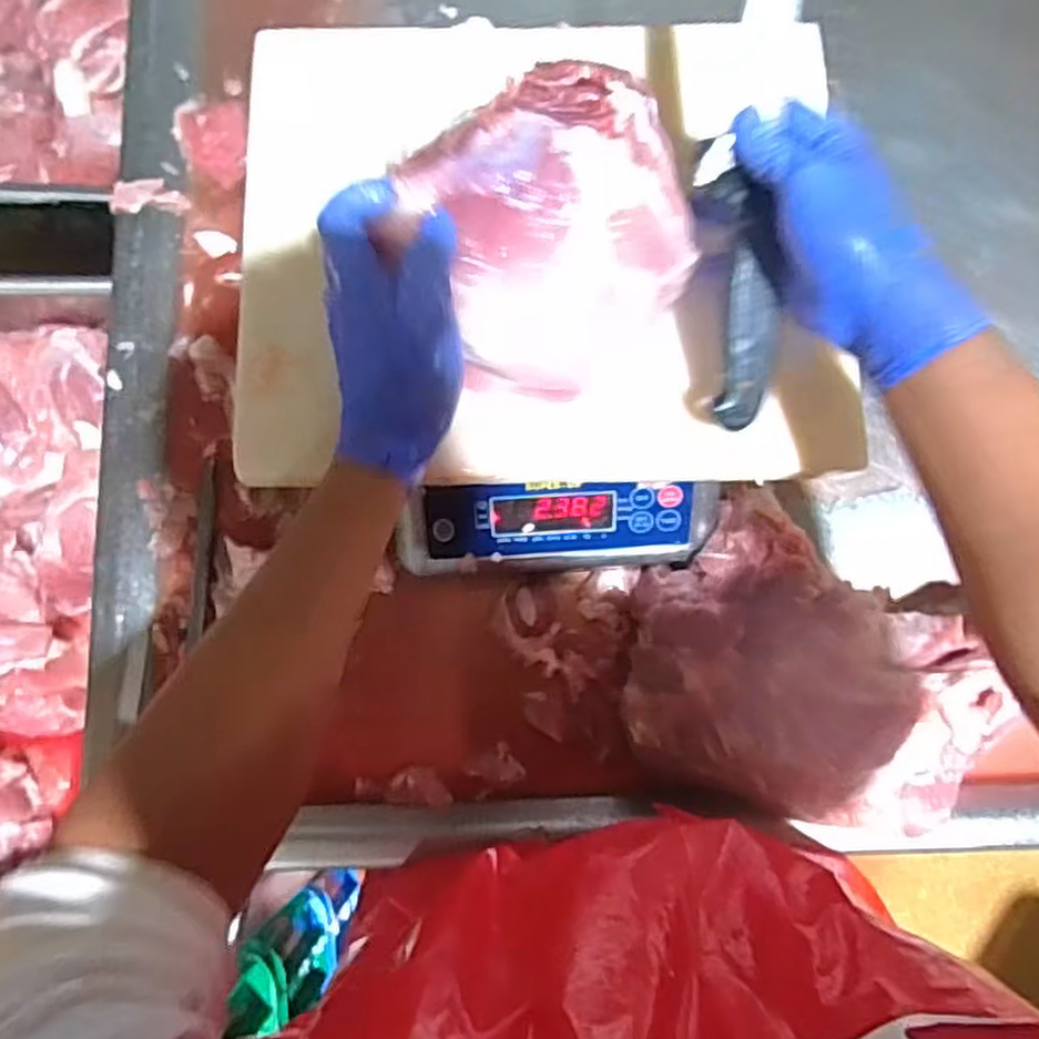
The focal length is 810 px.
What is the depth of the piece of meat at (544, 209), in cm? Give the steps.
Endpoints: (499, 91), (609, 366)
Actual span ≈ 15.4 cm
Apparent span = √((609 - 499)² + (366 - 91)²) = 296 px
Distance = focal length · actual span / apparent span = 810 · 15.4 / 296 = 42.1 cm
